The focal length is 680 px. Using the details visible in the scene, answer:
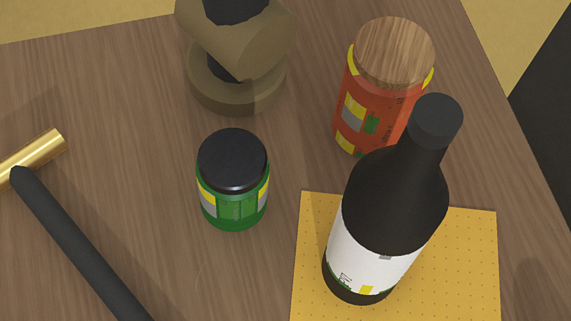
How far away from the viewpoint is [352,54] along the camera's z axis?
617mm

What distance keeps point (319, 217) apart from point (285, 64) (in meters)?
0.170

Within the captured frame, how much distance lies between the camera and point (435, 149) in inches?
16.31

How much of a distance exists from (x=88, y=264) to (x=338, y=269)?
0.231 m

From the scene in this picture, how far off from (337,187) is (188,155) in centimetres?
15.9

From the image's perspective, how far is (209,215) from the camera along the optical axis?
2.164ft

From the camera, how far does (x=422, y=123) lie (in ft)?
1.312

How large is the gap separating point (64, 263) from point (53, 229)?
0.036 m

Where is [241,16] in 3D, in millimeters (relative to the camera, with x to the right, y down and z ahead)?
(-40, -131, 621)

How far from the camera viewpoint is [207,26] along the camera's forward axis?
25.39 inches

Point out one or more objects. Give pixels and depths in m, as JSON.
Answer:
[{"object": "jar", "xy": [232, 179], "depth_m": 0.595}, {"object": "bottle", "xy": [392, 206], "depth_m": 0.471}]

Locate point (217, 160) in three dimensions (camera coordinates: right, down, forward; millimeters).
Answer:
(-60, 0, 602)

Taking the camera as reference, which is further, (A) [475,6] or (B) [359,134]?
(A) [475,6]

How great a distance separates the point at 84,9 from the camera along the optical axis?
5.409 ft

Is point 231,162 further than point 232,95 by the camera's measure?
No

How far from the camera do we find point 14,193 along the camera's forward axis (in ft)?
2.260

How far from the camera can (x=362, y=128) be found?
669 mm

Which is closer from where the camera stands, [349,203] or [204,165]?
[349,203]
